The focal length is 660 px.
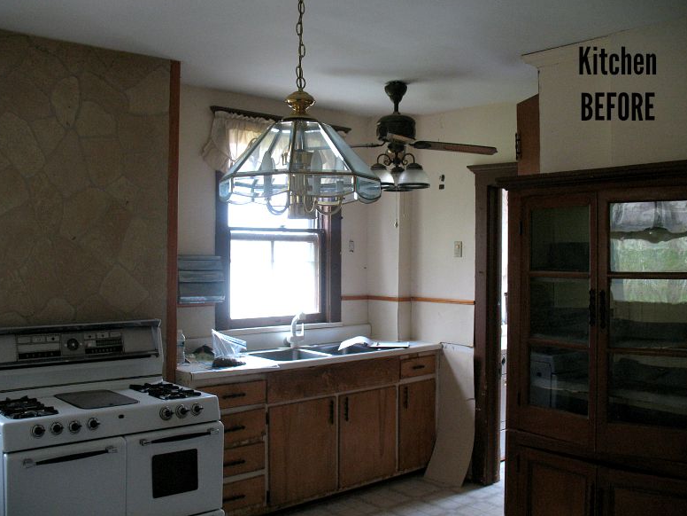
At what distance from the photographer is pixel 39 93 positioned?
10.8 ft

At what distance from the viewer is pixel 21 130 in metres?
3.24

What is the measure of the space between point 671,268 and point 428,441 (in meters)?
2.45

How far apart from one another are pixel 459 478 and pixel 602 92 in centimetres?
269

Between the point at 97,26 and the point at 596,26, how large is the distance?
2328 mm

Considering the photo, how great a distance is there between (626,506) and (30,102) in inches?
131

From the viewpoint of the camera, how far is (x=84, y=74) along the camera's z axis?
3.41 meters

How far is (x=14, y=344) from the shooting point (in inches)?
122

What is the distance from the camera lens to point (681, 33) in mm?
3021

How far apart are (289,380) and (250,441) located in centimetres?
42

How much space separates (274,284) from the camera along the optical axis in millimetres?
4724

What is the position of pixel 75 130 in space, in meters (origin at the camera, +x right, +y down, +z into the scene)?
(-1.36, -0.65, 3.39)

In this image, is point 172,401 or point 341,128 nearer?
point 172,401

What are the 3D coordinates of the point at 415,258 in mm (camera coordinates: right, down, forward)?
(558, 3, 5127)

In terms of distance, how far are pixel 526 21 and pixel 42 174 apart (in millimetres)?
2431

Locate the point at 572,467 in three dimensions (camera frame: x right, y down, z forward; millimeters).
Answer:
(1034, 946, 2995)

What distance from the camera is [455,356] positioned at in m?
4.74

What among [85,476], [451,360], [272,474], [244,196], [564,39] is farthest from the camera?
[451,360]

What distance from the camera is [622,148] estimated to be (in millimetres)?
3181

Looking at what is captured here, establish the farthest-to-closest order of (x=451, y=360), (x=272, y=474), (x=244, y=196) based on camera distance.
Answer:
(x=451, y=360) → (x=272, y=474) → (x=244, y=196)

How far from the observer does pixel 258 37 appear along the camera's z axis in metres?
3.27

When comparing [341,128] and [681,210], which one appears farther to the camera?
[341,128]

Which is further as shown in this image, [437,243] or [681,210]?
[437,243]
